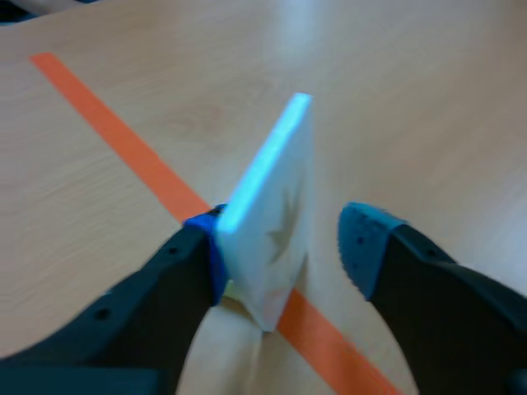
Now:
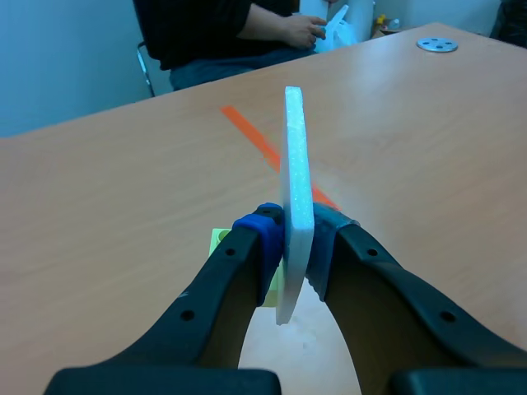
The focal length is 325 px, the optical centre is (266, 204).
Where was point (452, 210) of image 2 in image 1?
[391, 189]
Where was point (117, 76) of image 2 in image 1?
out of view
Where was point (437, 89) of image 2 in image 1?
[357, 13]
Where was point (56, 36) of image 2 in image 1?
out of view
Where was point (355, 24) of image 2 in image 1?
out of view
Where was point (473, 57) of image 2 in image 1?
out of view
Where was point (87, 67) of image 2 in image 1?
out of view
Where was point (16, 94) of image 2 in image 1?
out of view
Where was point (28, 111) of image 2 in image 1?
out of view
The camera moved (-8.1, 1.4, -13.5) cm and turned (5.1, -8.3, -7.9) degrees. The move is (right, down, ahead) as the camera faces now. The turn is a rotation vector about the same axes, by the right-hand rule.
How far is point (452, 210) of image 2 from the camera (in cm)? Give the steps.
Same point in image 1: (391, 189)
Lens distortion: small
Without the rotation = (391, 189) rotated by (-5.1, 8.3, 7.9) degrees = (448, 240)
Parallax in y = 240 - 210 = 30 px
Pixels from centre = 240 - 204 = 36 px
Depth = (focal length * move down - pixels from centre * move ahead) / parallax = (325 * 1.4 - 36 * (-13.5)) / 30 = (455 - (-486)) / 30 = 941 / 30 = 31.4 cm
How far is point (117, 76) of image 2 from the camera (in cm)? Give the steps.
Same point in image 1: out of view, so can't triangulate
Depth by eye ~ 94.8 cm
